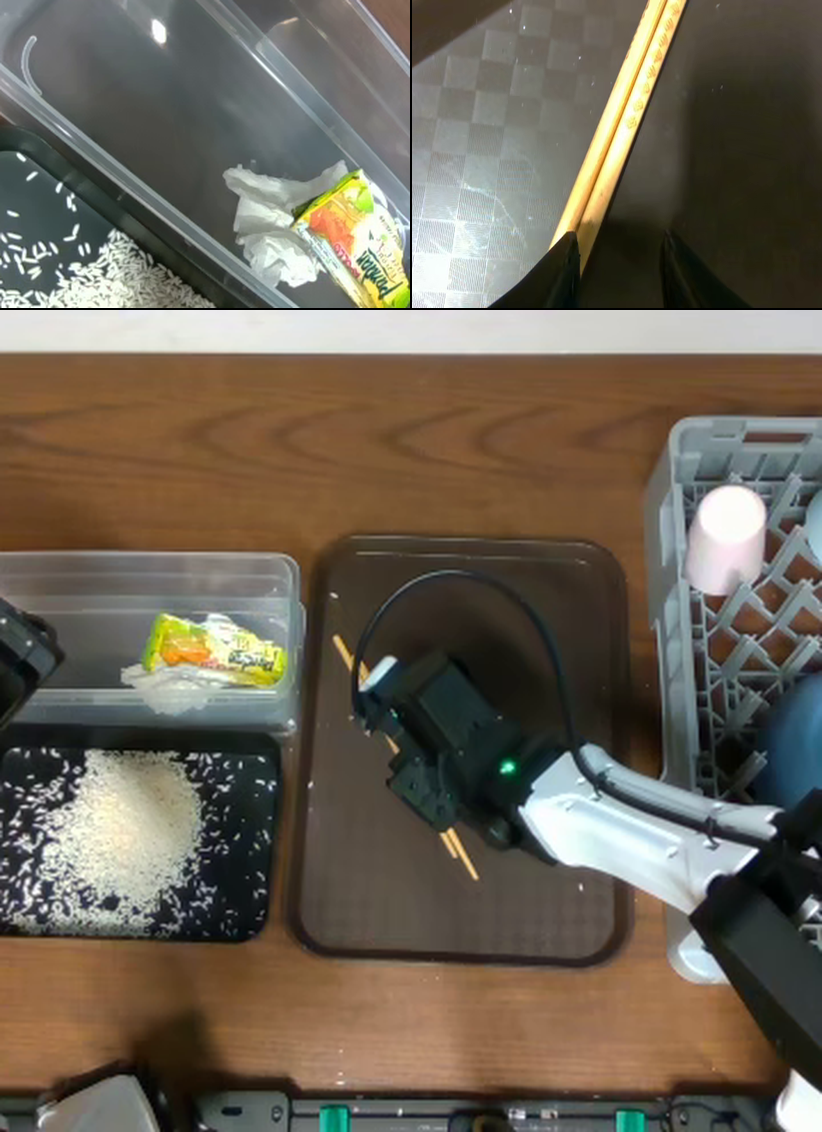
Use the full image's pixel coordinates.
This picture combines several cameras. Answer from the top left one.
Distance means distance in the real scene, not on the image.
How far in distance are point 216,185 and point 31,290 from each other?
0.386ft

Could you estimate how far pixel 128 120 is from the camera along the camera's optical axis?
0.272m

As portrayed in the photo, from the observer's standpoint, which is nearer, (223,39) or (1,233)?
(1,233)

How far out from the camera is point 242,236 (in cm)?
26.9

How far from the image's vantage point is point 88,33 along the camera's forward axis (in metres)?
0.268

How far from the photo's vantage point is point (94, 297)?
261 millimetres

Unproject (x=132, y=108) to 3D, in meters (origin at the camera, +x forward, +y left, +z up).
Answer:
(0.273, 0.041, 0.026)

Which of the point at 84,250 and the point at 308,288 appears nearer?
the point at 84,250

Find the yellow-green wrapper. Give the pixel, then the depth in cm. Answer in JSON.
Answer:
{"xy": [358, 248], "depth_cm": 28.0}

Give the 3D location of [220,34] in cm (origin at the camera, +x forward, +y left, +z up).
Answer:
(29.3, -1.1, 7.5)

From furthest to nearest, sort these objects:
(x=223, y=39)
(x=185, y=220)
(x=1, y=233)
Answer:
1. (x=223, y=39)
2. (x=185, y=220)
3. (x=1, y=233)

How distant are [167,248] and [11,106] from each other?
4.50 inches

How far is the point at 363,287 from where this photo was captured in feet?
0.931

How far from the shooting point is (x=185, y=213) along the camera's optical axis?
27.6 centimetres

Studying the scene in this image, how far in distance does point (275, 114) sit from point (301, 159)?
0.036m

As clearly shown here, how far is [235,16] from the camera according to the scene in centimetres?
29.3

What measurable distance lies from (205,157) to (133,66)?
6.8 centimetres

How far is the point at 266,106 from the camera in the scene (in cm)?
30.1
